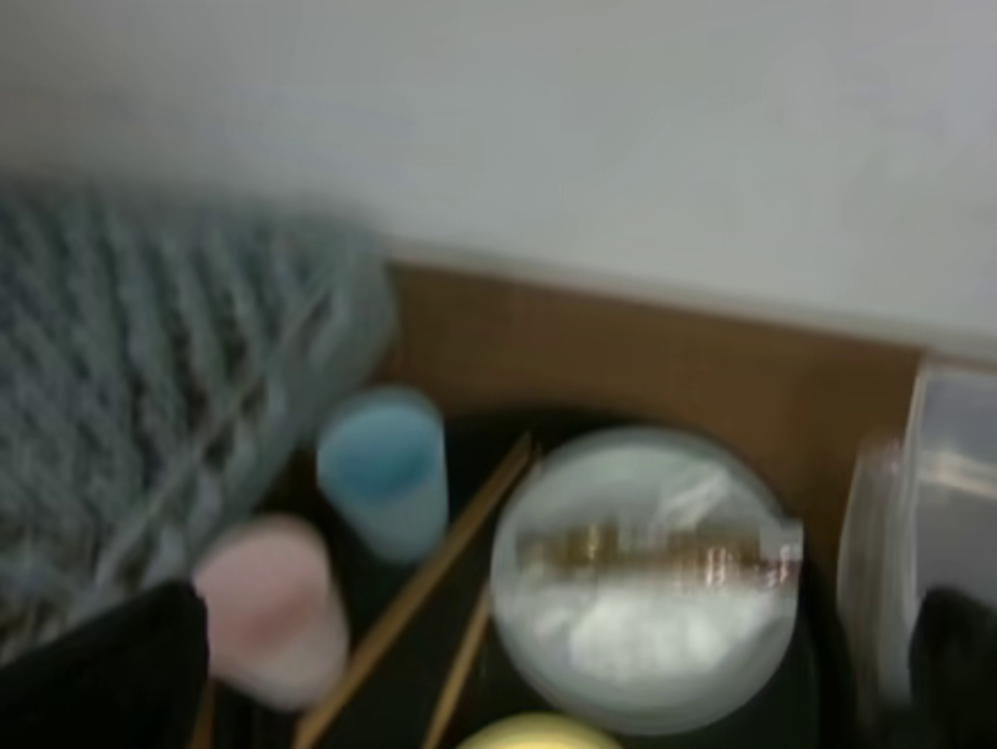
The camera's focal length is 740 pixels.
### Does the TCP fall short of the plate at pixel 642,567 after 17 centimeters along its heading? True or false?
true

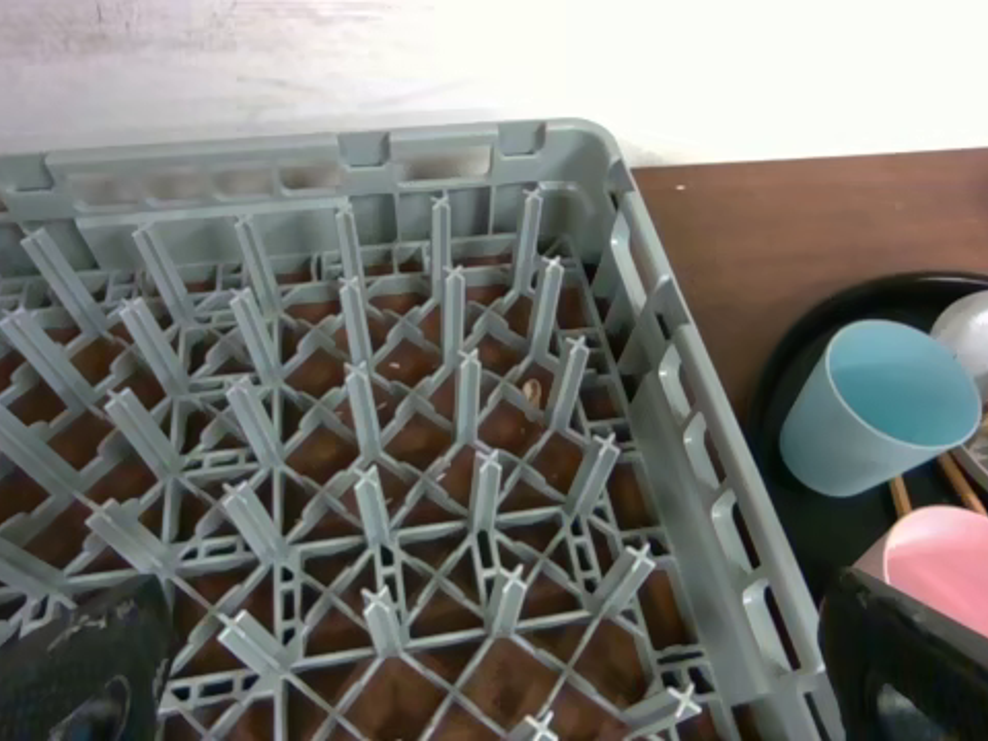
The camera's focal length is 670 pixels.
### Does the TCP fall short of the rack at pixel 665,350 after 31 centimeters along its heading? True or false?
false

